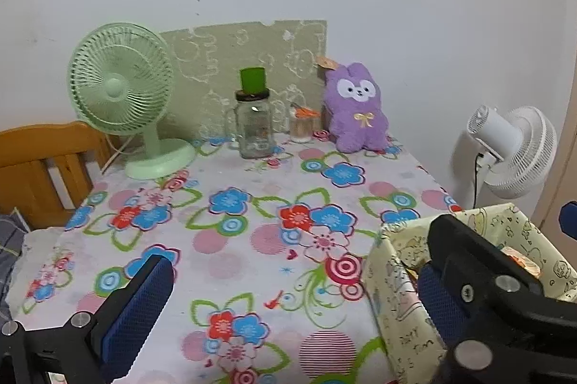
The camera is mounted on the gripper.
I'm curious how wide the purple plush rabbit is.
11.9 centimeters.
